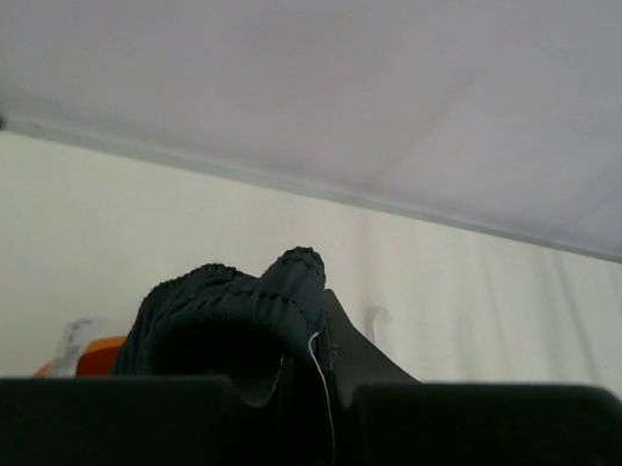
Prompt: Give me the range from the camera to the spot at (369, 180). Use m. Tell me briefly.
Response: The spot at (369, 180) has a depth from the camera of 0.703 metres.

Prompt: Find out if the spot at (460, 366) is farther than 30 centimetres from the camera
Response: Yes.

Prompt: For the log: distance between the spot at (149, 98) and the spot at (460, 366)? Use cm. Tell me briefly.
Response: Straight-line distance, the spot at (149, 98) to the spot at (460, 366): 54.8 centimetres.

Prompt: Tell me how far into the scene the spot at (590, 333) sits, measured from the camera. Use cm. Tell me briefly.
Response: The spot at (590, 333) is at a depth of 75.9 centimetres.

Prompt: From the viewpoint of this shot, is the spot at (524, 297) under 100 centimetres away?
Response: Yes.

